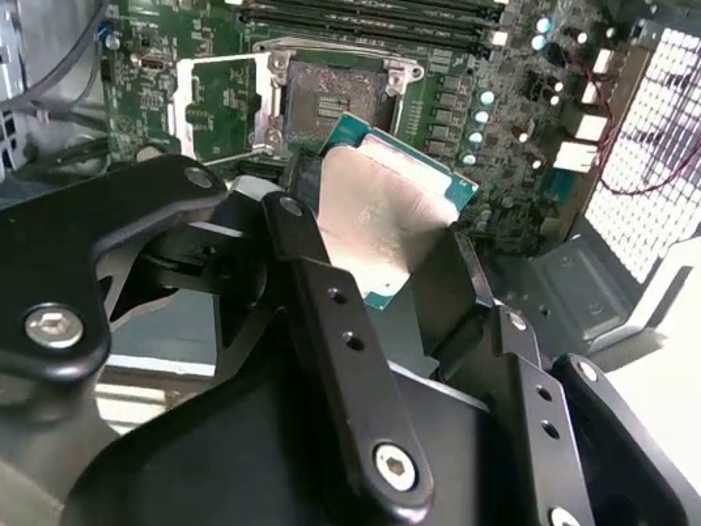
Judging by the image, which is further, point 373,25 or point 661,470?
point 373,25

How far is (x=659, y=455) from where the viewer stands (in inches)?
3.68

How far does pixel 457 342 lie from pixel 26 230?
9.3cm

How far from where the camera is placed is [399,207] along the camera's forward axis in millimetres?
147

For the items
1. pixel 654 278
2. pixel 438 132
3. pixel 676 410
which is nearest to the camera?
pixel 654 278

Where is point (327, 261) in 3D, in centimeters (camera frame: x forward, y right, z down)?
(9.9, -0.4, 0.0)

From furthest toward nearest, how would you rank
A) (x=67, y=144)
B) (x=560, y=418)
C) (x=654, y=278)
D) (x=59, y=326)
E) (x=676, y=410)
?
(x=67, y=144) → (x=676, y=410) → (x=654, y=278) → (x=560, y=418) → (x=59, y=326)

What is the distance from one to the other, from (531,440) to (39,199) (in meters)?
0.09

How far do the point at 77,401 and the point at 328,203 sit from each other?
9.2 centimetres

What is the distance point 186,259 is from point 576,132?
275 mm

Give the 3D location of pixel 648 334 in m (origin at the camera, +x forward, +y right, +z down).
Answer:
(0.248, 0.141, 0.034)

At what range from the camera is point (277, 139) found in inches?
12.92

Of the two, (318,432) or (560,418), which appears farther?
(560,418)

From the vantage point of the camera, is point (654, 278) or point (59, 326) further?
point (654, 278)

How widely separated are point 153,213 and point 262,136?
246 millimetres

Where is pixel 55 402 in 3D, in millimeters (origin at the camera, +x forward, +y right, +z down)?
(61, -35, 17)

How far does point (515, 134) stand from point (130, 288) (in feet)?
0.94

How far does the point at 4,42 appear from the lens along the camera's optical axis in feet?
0.74

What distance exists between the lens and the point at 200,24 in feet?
0.97

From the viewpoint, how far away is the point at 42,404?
0.06 meters

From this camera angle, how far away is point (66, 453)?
0.198 ft

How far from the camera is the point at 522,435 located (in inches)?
3.19

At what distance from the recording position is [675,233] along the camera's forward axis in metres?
0.24
